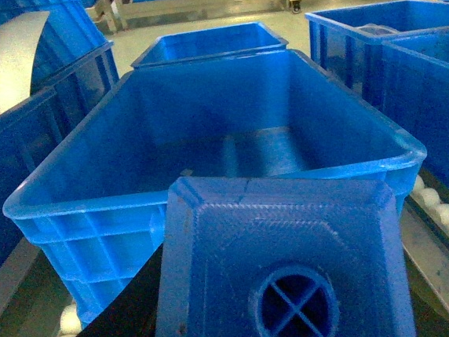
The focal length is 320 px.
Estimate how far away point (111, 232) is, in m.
0.23
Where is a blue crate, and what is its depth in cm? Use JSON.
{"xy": [250, 38], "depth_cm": 99.5}
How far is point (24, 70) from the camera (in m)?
0.52
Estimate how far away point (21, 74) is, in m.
0.52
